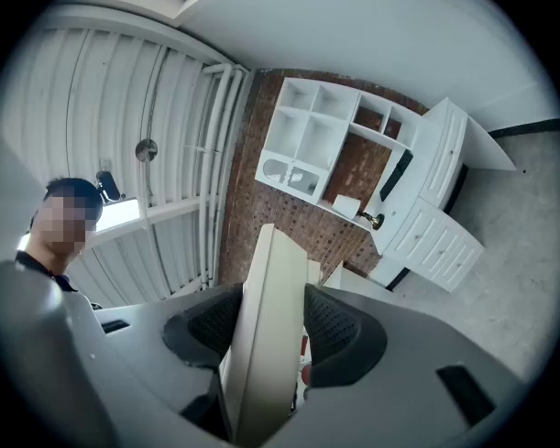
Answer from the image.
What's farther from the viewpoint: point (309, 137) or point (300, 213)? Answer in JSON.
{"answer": "point (300, 213)"}
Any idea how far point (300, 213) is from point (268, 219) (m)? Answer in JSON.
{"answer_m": 0.45}
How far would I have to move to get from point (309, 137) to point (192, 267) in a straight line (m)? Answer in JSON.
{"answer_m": 3.04}
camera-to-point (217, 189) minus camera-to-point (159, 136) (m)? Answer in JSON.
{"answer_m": 0.79}
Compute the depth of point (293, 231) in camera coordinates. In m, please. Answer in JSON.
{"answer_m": 1.72}
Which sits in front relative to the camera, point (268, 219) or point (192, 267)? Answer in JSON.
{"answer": "point (268, 219)"}
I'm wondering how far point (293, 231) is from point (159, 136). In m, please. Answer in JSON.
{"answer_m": 1.90}
